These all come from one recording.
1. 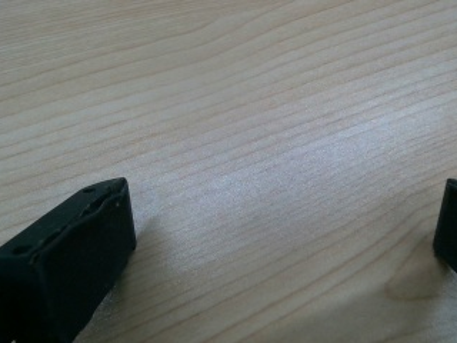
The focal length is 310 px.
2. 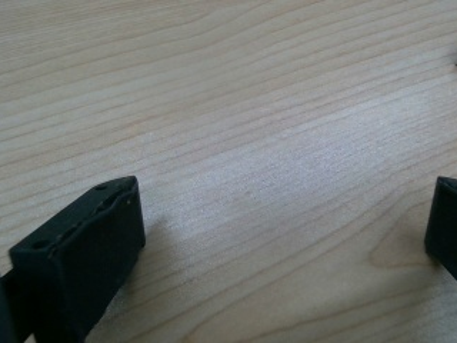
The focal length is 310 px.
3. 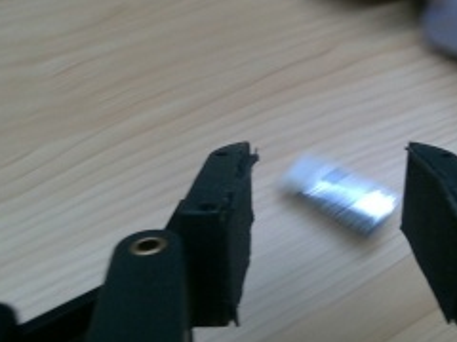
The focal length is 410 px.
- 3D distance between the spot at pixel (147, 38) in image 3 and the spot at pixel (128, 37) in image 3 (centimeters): 1.2
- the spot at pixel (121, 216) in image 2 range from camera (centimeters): 7.7
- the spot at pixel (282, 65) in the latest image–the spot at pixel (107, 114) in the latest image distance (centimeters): 9.2
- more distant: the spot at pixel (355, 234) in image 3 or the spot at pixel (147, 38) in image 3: spot at pixel (147, 38) in image 3
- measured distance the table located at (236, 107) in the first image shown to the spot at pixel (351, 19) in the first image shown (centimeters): 7.3
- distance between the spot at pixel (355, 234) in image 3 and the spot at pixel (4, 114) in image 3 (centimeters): 17.3
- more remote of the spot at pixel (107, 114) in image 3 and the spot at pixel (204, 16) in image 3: spot at pixel (204, 16) in image 3
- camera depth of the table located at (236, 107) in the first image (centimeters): 12.0
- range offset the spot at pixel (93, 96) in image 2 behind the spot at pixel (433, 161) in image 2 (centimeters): 2.4
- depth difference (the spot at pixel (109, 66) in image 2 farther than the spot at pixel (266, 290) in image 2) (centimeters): 4.6
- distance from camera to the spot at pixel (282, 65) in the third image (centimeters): 21.8
